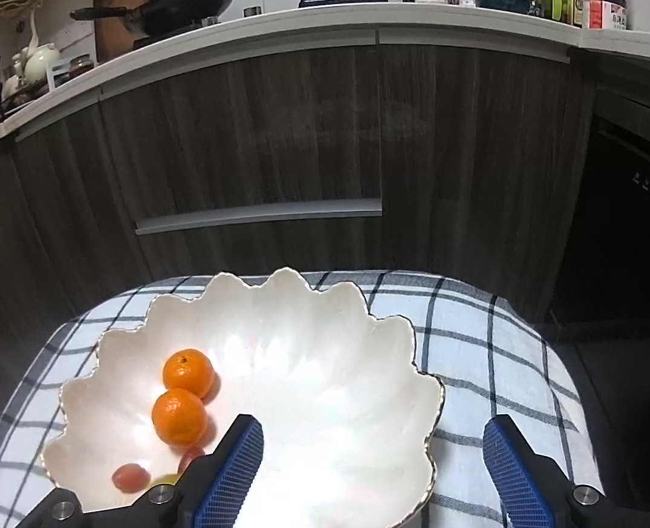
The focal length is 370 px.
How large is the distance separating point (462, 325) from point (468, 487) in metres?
0.161

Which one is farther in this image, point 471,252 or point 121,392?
point 471,252

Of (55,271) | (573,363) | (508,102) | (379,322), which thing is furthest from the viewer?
(55,271)

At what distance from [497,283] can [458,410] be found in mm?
629

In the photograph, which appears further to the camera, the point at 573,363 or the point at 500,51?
the point at 573,363

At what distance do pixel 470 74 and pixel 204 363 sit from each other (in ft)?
2.020

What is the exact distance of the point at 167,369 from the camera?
28.0 cm

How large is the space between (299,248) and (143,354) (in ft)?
1.752

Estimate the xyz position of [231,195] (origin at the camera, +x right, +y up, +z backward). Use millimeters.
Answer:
(-198, 147, -762)

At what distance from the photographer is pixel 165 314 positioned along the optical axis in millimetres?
319

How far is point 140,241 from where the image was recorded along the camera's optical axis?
844 millimetres

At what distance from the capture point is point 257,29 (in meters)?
0.551

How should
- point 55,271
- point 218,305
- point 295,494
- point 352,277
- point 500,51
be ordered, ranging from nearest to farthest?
1. point 295,494
2. point 218,305
3. point 352,277
4. point 500,51
5. point 55,271

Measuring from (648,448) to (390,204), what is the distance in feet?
2.116

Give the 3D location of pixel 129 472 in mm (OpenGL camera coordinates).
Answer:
(-151, -144, -217)

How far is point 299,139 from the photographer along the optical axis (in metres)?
0.683

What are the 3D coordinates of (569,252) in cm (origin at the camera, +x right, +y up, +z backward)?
(50.6, 4.0, -66.2)

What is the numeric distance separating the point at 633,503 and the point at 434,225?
0.653m

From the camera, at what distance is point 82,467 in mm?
202

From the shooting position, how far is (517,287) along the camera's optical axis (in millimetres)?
798

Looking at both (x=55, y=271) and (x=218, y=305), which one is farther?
(x=55, y=271)

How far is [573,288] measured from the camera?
2.123ft

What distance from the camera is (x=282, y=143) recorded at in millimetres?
691
